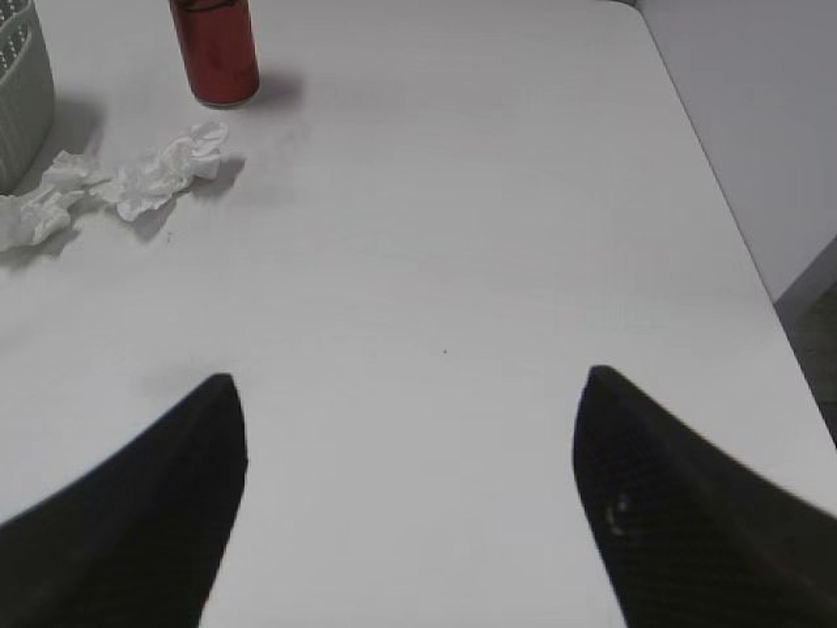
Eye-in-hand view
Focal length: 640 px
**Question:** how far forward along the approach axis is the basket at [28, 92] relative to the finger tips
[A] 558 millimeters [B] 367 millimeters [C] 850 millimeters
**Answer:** [B]

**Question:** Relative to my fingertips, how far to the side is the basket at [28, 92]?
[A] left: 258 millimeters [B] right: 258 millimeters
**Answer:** [A]

